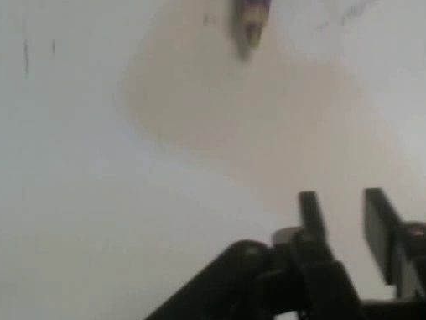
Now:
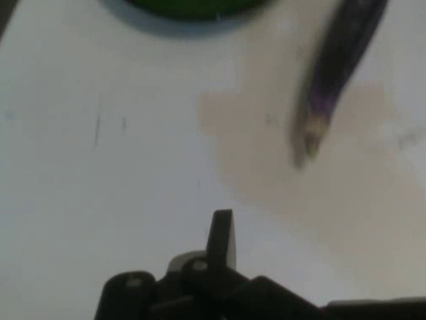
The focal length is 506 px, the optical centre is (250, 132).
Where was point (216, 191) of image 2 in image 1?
[164, 97]
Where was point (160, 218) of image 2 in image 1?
[111, 134]
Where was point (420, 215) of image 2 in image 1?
[369, 86]
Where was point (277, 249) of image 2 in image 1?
[234, 144]
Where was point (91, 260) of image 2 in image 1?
[47, 187]
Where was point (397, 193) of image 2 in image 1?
[345, 69]
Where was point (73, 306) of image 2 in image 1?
[37, 234]
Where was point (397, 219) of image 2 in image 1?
[347, 94]
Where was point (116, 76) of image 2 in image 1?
out of view
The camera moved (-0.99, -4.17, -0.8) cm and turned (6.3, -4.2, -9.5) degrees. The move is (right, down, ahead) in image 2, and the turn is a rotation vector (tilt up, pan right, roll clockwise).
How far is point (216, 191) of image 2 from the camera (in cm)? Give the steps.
In image 1: (164, 97)
Lens distortion: small
Without the rotation = (164, 97) rotated by (-6.3, 4.2, 9.5) degrees = (204, 142)
Shift in y = 142 − 191 = -49 px
Pixels from centre = 142 − 132 = 10 px
Depth = (focal length × move down − pixels from centre × move ahead) / shift = (506 × (-4.17) − 10 × (-0.8)) / (-49) = (-2110.02 − (-8)) / (-49) = -2102.02 / (-49) = 42.9 cm
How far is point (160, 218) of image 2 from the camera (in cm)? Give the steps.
In image 1: (111, 134)
Lens distortion: small
Without the rotation = (111, 134) rotated by (-6.3, 4.2, 9.5) degrees = (147, 169)
Shift in y = 169 − 218 = -49 px
Pixels from centre = 169 − 132 = 37 px
Depth = (focal length × move down − pixels from centre × move ahead) / shift = (506 × (-4.17) − 37 × (-0.8)) / (-49) = (-2110.02 − (-29.6)) / (-49) = -2080.42 / (-49) = 42.5 cm
